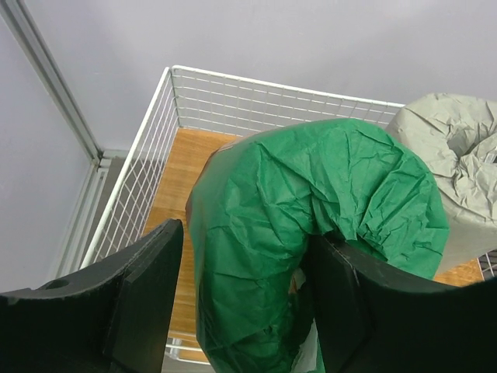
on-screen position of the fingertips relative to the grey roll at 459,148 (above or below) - below
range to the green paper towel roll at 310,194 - 11.2 centimeters
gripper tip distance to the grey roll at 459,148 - 14.1 centimeters
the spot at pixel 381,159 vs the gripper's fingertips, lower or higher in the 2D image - higher
